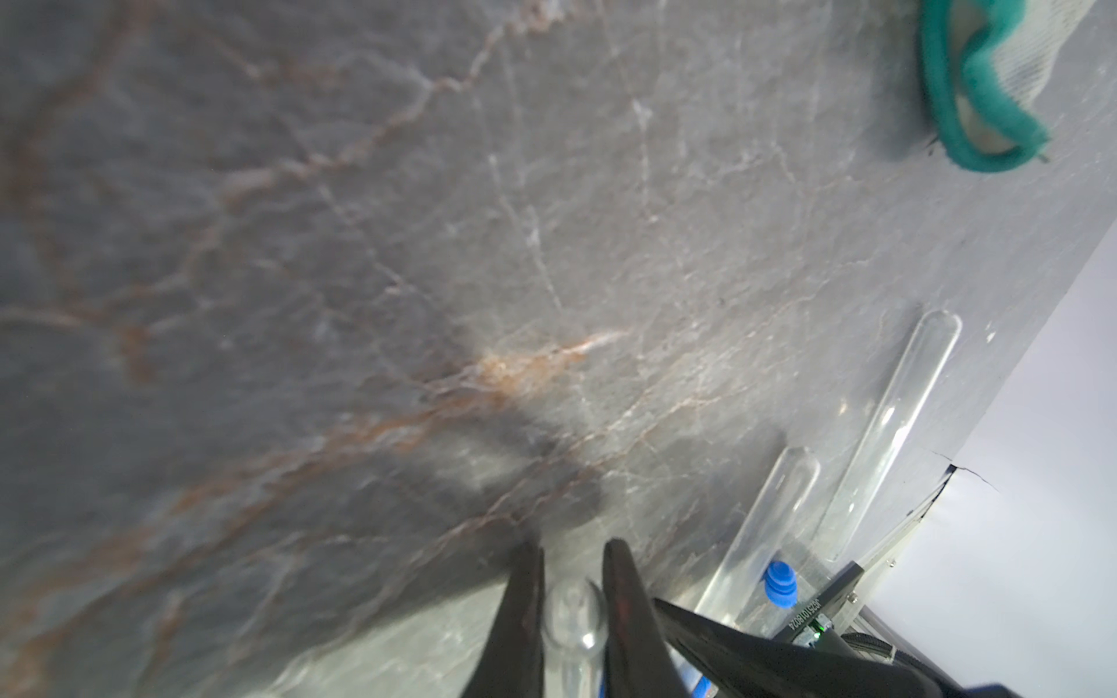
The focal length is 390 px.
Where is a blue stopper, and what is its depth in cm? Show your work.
Location: (781, 587)
Edge pixels: (778, 561), (782, 608)
Apparent size = sqrt((782 - 778)**2 + (608 - 561)**2) = 47 px
Actual size ~ 2.4 cm
Distance = focal length * actual size / apparent size = 390 * 2.4 / 47 = 19.9 cm
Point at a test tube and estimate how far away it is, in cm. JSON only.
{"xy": [936, 333], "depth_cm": 16.8}
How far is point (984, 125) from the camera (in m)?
0.10
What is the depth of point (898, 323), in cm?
15.7
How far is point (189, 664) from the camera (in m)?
0.06
